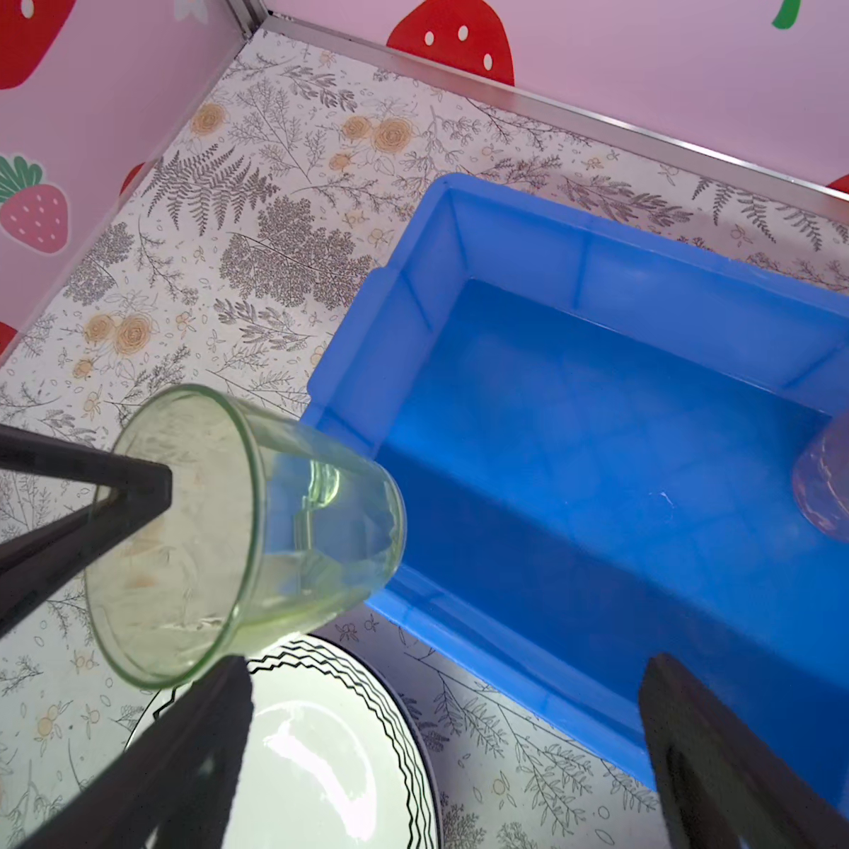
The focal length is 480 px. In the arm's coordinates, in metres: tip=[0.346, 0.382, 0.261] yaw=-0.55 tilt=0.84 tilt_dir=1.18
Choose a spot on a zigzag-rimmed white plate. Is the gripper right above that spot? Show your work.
Zigzag-rimmed white plate: at (333, 785)
Spot straight below the gripper: (504, 629)
Offset right in the picture ≈ -0.111 m
Offset up in the picture ≈ -0.085 m
Picture right, in the arm's axes = (cos(yaw), sin(yaw)) = (cos(-0.55), sin(-0.55)) = (0.853, -0.523)
Picture up, in the arm's axes = (-sin(yaw), cos(yaw)) = (0.523, 0.853)
Move = offset right × picture right + offset up × picture up = -0.111 × (0.853, -0.523) + (-0.085) × (0.523, 0.853) = (-0.139, -0.014) m
Target = tip + move = (0.346, 0.382) + (-0.139, -0.014) = (0.207, 0.368) m
Length of the move = √((-0.139)² + (-0.014)²) = 0.140 m
Lined up (within 0.02 m)? 0.140 ≥ 0.02, so no
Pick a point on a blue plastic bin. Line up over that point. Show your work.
Blue plastic bin: at (588, 384)
Spot straight below the gripper: (504, 629)
Offset right in the picture ≈ 0.068 m
Offset up in the picture ≈ 0.157 m
Picture right, in the arm's axes = (cos(yaw), sin(yaw)) = (cos(-0.55), sin(-0.55)) = (0.853, -0.523)
Picture up, in the arm's axes = (-sin(yaw), cos(yaw)) = (0.523, 0.853)
Move = offset right × picture right + offset up × picture up = 0.068 × (0.853, -0.523) + 0.157 × (0.523, 0.853) = (0.140, 0.098) m
Target = tip + move = (0.346, 0.382) + (0.140, 0.098) = (0.486, 0.480) m
Length of the move = √(0.140² + 0.098²) = 0.171 m
Already lined up (within 0.02 m)? 0.171 ≥ 0.02, so no
